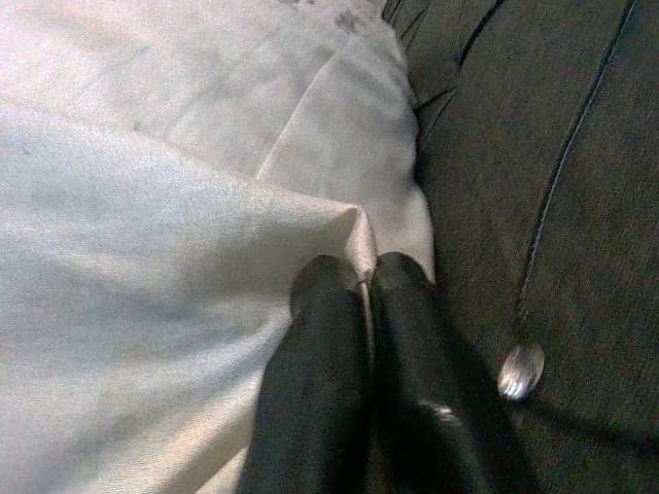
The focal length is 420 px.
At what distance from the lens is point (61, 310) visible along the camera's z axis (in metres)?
0.091

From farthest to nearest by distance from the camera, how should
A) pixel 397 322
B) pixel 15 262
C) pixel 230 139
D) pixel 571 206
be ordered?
pixel 230 139, pixel 571 206, pixel 15 262, pixel 397 322

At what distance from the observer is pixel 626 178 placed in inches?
4.44

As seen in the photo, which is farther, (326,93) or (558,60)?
(326,93)

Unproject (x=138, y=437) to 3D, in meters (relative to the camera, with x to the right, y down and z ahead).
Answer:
(-0.040, 0.040, 0.087)

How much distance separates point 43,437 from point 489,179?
17.0 cm

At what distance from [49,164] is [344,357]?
0.084 metres

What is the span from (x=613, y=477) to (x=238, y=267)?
9.2cm

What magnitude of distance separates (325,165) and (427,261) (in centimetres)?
6.3

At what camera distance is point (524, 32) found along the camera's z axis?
199mm

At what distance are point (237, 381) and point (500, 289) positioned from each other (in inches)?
3.75

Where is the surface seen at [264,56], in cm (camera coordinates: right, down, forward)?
(-3.2, -9.2, 20.5)

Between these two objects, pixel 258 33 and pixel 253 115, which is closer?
pixel 253 115

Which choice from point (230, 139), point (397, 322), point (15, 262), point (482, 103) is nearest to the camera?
point (397, 322)

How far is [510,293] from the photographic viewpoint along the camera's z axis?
139mm

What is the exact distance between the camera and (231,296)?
9.8cm

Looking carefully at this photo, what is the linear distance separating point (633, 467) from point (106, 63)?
0.619ft

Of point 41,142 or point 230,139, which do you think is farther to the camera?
point 230,139

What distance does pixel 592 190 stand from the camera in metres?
0.122

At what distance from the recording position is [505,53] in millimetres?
211

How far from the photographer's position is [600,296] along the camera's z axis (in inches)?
4.20

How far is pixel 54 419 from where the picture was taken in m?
0.085

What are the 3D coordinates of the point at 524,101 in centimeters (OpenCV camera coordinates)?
(8.1, -6.0, 17.5)
